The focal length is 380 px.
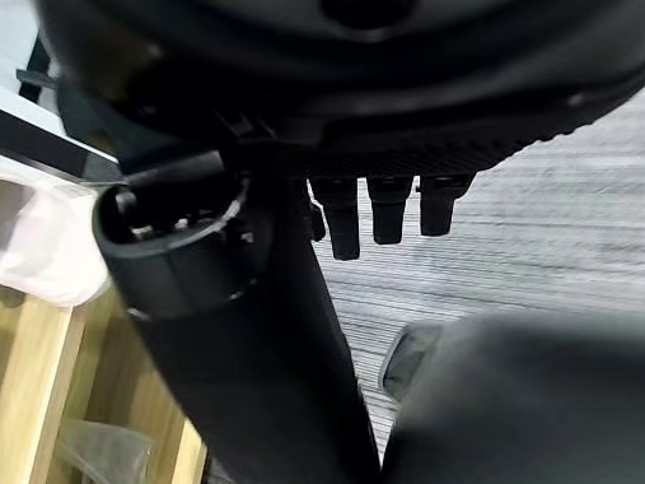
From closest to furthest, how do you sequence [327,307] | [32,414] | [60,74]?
1. [60,74]
2. [327,307]
3. [32,414]

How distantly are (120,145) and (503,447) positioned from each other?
87 millimetres

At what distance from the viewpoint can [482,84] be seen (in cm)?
4.7

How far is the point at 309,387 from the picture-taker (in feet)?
0.236

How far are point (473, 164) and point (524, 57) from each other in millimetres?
22

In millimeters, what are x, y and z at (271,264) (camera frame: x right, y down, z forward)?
(-8, 4, 62)

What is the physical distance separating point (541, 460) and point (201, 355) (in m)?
0.065

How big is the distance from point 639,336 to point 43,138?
15.39 inches

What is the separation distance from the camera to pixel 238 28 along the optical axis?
0.043 meters

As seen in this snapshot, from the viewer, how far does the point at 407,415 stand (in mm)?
103

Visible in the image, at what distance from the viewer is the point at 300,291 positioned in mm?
68

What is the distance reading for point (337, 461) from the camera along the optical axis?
83 millimetres

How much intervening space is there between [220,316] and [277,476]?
0.142 feet

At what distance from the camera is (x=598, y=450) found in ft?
0.205

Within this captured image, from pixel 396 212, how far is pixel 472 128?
0.238 ft

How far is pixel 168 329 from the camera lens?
0.202ft

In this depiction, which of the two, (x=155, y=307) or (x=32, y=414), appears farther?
(x=32, y=414)

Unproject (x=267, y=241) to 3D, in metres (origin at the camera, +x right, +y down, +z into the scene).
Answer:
(-0.009, 0.000, 0.061)

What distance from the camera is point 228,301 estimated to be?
6.0 cm

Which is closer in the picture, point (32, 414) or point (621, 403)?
point (621, 403)

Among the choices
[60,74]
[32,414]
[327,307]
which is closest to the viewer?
[60,74]

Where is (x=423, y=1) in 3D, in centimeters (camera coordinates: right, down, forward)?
(1.1, -2.5, 4.1)
